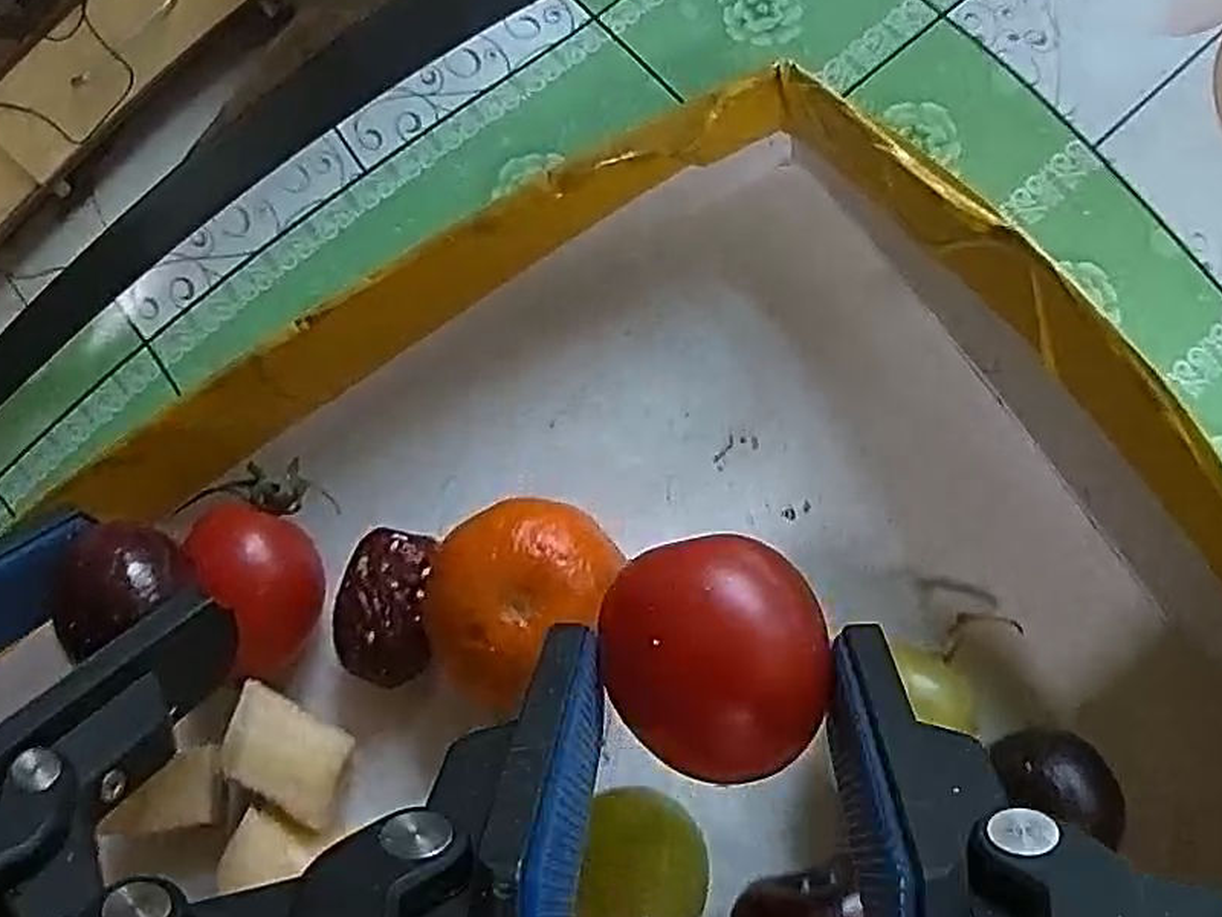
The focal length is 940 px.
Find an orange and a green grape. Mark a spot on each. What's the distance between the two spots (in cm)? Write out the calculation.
Orange: pixel (523, 569), depth ≈ 14.5 cm
Green grape: pixel (642, 879), depth ≈ 13.2 cm
Difference in the image plane ≈ 5.0 cm
Depth difference = 14.5 − 13.2 = 1.3 cm
Total distance = √(difference in the image plane² + depth difference²) = √(5.0² + 1.3²) = 5.2 cm
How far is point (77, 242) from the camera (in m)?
1.37
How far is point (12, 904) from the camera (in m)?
0.08
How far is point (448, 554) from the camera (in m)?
0.15
